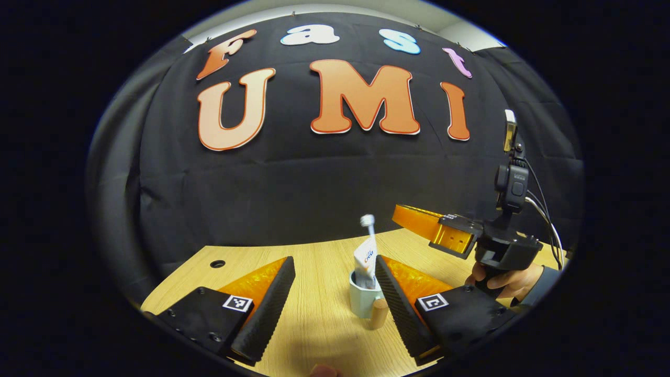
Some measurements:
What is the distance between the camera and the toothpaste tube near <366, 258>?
0.22 meters
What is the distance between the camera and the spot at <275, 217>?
0.54 meters
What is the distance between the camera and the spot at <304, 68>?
0.42 meters
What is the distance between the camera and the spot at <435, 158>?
0.55 meters
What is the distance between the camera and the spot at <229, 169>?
0.47 meters
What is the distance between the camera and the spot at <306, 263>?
0.46 meters
